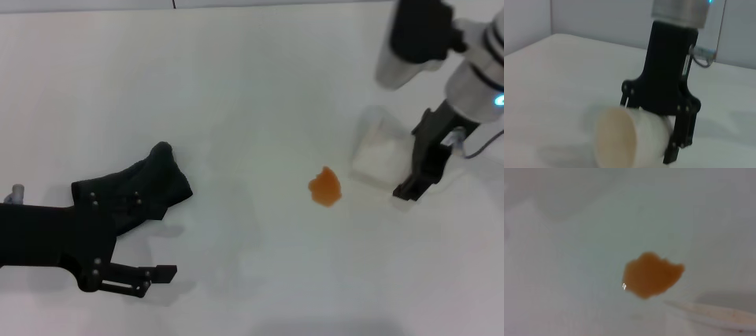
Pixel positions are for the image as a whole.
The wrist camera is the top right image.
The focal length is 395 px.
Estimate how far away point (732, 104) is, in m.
0.671
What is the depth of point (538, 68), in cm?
69.6
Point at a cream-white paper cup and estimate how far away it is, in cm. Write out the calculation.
Position in the image: (624, 141)
Edge pixels: (593, 141), (666, 149)
Size in pixels = √((666 − 593)² + (149 − 141)²) = 73 px
Actual size ≈ 7.9 cm
Depth = focal length × actual size ÷ size in pixels = 395 × 7.9 ÷ 73 = 42.7 cm
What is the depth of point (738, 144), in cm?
54.4
